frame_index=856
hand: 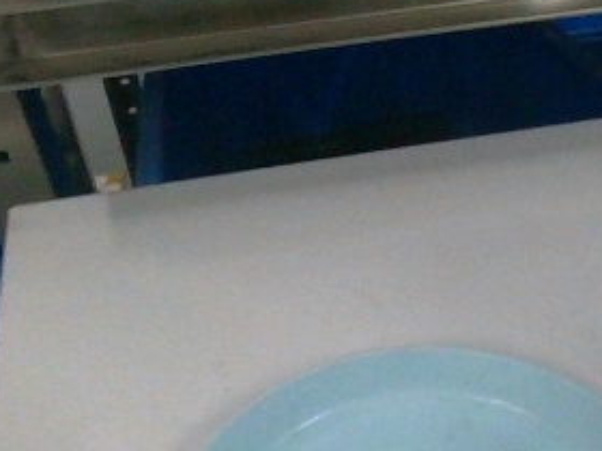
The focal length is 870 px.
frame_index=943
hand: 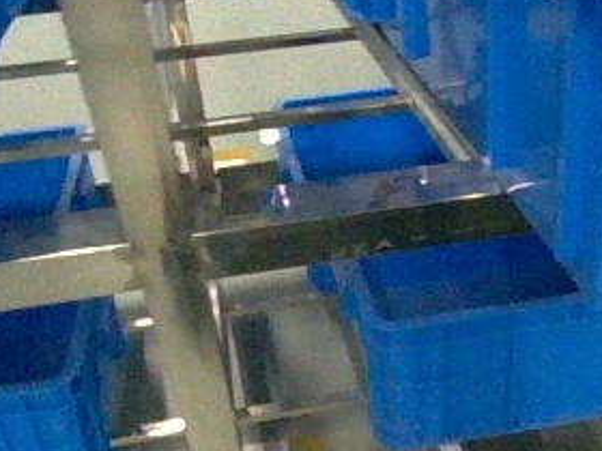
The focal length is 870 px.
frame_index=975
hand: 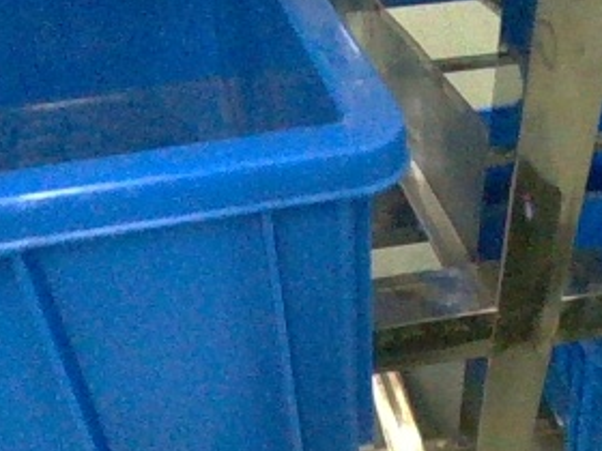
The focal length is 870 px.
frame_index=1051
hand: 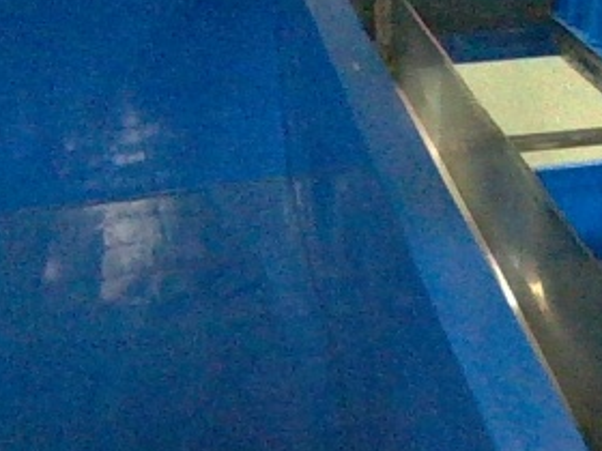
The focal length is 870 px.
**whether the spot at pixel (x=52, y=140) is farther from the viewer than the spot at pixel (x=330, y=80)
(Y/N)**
Y

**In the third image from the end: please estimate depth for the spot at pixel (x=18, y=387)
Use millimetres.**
763

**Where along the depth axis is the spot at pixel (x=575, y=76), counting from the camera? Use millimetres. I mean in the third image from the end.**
376

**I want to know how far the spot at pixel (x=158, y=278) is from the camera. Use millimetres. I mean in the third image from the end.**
541

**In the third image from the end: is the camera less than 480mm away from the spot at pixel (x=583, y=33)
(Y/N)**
Y

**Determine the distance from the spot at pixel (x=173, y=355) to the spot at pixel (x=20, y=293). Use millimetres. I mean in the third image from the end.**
110

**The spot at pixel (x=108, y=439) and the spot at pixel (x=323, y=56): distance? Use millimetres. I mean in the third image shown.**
141

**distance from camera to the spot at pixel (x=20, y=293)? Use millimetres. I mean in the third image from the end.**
527

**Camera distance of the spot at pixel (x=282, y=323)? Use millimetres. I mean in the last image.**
474

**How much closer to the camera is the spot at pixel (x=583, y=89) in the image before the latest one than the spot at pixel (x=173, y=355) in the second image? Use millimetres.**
215

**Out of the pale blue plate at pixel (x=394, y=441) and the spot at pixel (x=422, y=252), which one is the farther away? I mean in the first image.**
spot at pixel (x=422, y=252)

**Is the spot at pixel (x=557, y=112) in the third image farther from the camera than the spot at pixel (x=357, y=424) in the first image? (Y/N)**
Y

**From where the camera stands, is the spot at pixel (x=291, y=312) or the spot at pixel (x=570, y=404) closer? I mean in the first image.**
spot at pixel (x=570, y=404)

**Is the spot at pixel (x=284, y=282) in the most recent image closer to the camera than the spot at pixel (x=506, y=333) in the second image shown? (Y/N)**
Y

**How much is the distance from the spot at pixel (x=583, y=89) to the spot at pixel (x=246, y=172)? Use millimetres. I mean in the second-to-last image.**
204

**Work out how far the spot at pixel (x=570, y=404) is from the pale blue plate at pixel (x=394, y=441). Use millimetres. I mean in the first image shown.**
66

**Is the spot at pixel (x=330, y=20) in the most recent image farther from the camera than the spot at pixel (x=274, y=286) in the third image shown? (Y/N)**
Y

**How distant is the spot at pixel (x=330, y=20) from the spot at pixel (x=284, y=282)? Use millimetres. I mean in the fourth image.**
163

